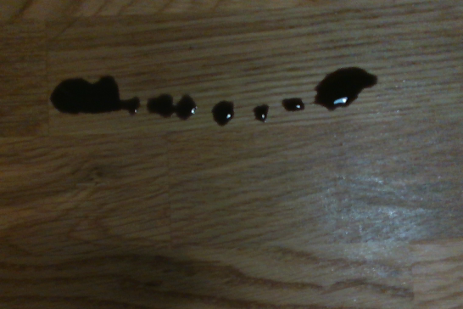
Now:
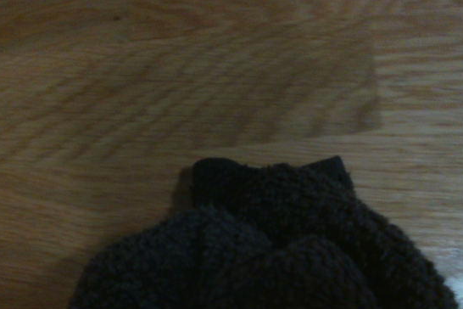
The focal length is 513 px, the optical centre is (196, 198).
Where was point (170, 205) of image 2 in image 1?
out of view
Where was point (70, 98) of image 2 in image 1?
out of view
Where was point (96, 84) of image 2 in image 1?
out of view
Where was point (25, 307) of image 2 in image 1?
out of view
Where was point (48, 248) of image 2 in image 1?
out of view
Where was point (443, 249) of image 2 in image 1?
out of view
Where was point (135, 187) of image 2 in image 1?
out of view
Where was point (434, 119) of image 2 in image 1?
out of view
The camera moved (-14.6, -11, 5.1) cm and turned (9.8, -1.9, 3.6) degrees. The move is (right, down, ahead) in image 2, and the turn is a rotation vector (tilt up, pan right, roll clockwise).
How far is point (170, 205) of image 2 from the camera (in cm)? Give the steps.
Same point in image 1: out of view, so can't triangulate
Estimated depth ≈ 20.0 cm
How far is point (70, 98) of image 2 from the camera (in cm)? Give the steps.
Same point in image 1: out of view, so can't triangulate
Estimated depth ≈ 21.0 cm
